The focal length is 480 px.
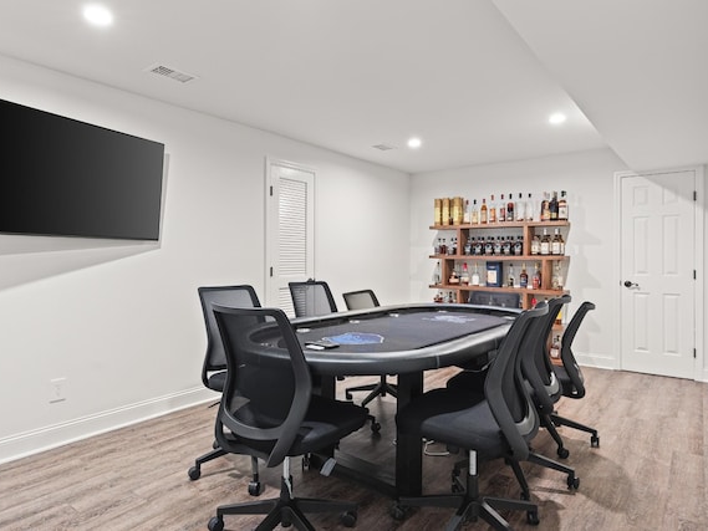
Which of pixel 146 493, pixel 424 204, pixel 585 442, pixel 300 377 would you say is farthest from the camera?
pixel 424 204

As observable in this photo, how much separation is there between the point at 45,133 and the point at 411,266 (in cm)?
475

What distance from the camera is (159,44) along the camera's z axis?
269 cm

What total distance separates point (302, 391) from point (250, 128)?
3.22 m

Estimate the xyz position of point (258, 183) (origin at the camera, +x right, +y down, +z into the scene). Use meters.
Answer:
(-0.91, -0.78, 4.48)

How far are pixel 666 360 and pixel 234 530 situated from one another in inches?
187

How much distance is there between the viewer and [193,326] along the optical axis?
3.93m

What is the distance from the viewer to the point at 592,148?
529 cm

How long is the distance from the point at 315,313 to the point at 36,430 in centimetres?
201

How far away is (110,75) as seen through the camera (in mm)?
3131

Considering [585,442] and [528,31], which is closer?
[528,31]

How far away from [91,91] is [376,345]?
2677 millimetres

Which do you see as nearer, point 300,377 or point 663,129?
point 300,377

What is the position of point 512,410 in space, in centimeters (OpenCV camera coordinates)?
(65, 60, 198)

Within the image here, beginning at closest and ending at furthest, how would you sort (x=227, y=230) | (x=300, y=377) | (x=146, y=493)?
(x=300, y=377), (x=146, y=493), (x=227, y=230)

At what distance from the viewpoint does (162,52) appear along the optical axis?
2.80 meters

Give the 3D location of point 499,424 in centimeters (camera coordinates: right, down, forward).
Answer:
(56, 61, 185)

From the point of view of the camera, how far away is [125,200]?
131 inches

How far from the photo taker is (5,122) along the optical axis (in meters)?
2.69

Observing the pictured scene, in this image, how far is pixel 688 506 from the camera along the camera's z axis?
238cm

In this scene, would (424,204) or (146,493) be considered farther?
(424,204)

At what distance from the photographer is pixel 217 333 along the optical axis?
296 centimetres

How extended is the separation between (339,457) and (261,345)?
1072 millimetres
